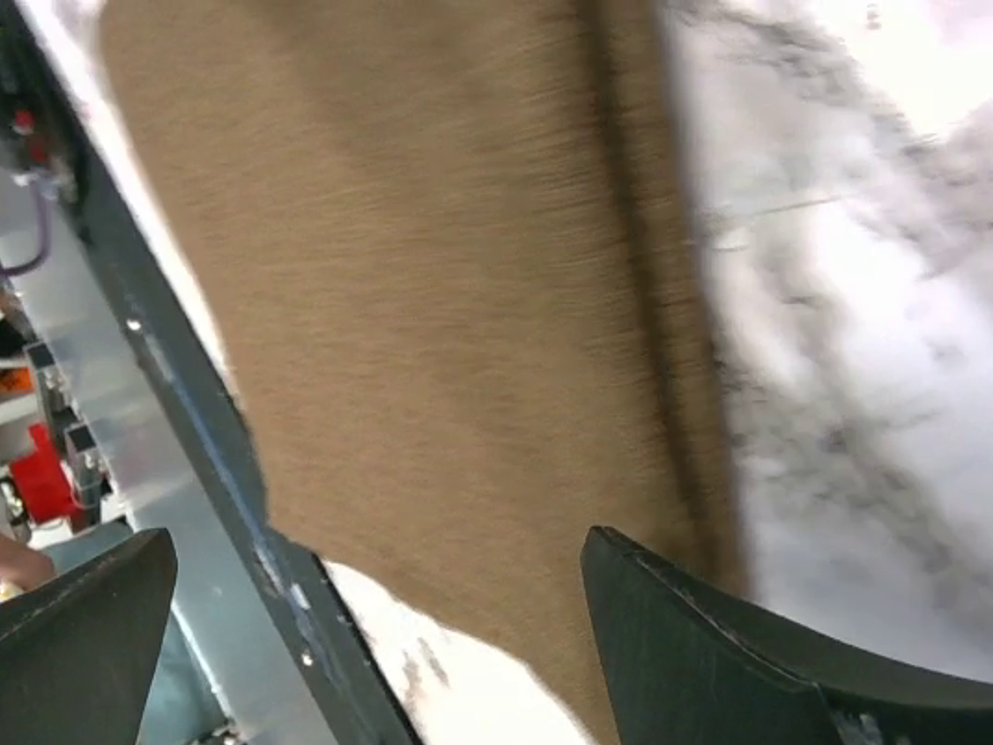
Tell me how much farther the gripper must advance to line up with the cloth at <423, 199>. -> 8.0 centimetres ahead.
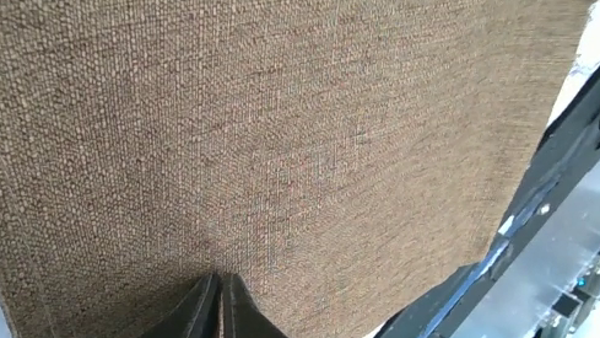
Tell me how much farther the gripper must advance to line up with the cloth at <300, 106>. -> 2.8 centimetres ahead.
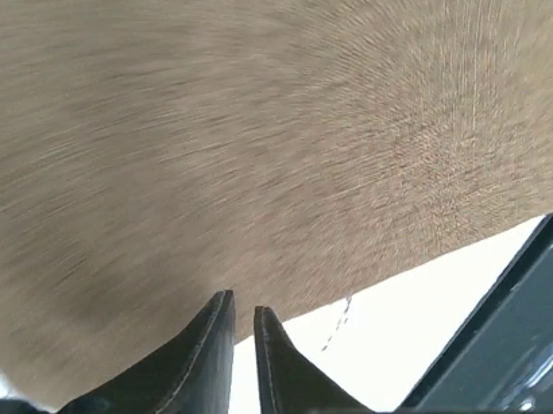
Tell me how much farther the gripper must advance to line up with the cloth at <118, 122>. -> 3.4 centimetres ahead.
